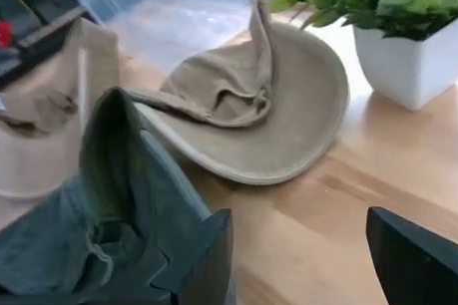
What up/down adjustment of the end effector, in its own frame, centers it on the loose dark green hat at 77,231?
79 millimetres down
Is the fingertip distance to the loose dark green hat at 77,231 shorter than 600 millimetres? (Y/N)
Y
